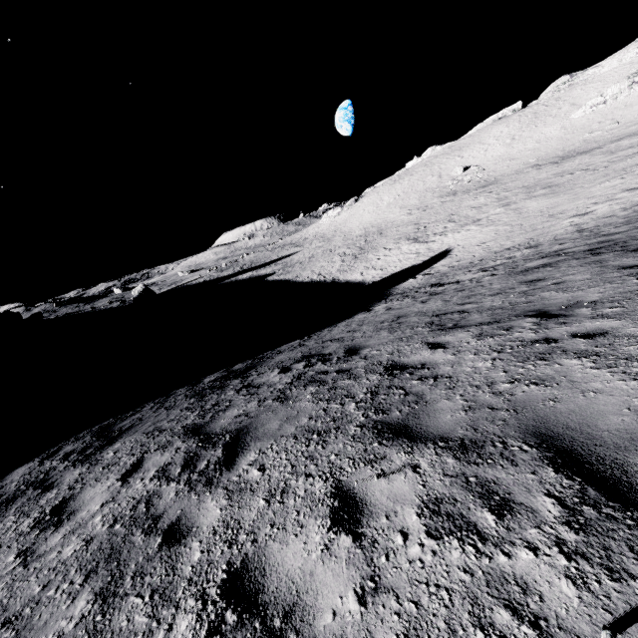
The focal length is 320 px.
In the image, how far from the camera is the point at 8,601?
3.26 meters

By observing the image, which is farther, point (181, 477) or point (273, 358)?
point (273, 358)

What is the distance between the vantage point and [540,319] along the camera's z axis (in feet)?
18.5

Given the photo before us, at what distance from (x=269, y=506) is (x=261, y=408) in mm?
2862

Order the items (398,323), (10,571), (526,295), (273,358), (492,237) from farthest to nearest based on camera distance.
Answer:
(492,237), (273,358), (398,323), (526,295), (10,571)

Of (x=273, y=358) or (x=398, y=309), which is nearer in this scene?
(x=273, y=358)

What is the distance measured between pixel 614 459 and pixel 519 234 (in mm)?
25761

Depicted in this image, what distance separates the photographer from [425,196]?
61.1 meters

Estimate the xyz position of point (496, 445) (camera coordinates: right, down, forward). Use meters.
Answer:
(1.66, 1.17, 2.97)

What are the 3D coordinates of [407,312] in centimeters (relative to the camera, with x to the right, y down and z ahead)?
(339, -25, 1225)

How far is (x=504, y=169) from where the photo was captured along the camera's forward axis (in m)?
52.3

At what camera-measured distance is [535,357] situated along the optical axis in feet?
14.4

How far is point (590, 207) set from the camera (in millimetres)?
20641

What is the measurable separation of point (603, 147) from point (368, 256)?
100ft

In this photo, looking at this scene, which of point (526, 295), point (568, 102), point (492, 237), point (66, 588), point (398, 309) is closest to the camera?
point (66, 588)

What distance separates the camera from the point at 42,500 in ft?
17.5

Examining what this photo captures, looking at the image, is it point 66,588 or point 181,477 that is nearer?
point 66,588

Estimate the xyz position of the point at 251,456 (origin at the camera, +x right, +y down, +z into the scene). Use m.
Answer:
(-0.92, 1.87, 4.36)

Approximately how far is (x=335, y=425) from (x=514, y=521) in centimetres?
236

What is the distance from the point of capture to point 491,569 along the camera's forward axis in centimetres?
202

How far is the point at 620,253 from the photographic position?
28.0 feet

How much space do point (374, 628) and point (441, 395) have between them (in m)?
2.82

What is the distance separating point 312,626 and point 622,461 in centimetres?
251
